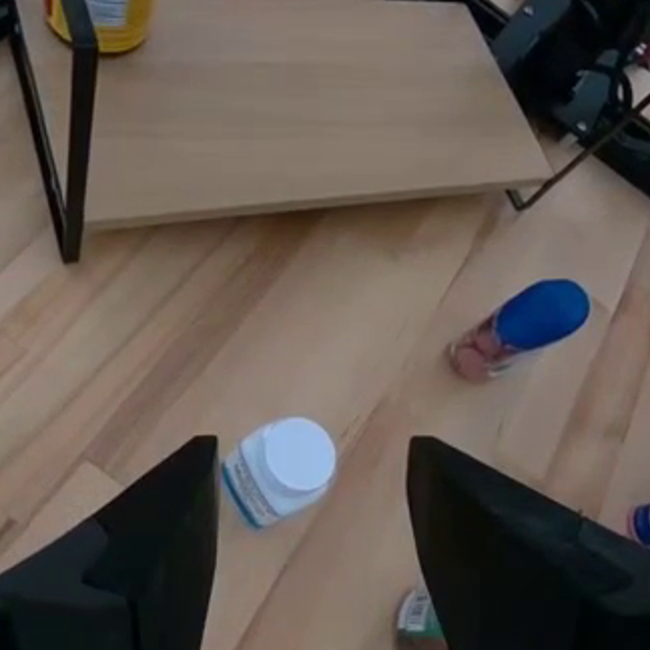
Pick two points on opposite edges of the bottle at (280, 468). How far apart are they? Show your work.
Physical size: about 4.7 cm
Edges: (260, 428), (300, 508)
Apparent size = sqrt((300 - 260)^2 + (508 - 428)^2) = 89 px
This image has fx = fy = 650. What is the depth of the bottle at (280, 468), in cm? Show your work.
Depth = focal length * physical size / apparent size = 650 * 4.7 / 89 = 34.3 cm
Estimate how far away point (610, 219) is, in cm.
61.0
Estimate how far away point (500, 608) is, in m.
0.074
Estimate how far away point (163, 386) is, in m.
0.416
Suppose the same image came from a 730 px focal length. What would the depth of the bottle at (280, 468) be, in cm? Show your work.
Depth = focal length * physical size / apparent size = 730 * 4.7 / 89 = 38.6 cm
